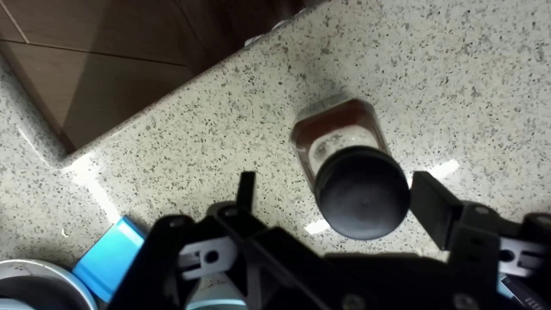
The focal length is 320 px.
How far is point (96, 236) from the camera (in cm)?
39.7
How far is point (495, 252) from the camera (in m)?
0.090
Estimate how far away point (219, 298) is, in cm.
29.5
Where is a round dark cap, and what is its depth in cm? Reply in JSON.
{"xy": [362, 188], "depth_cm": 13.4}
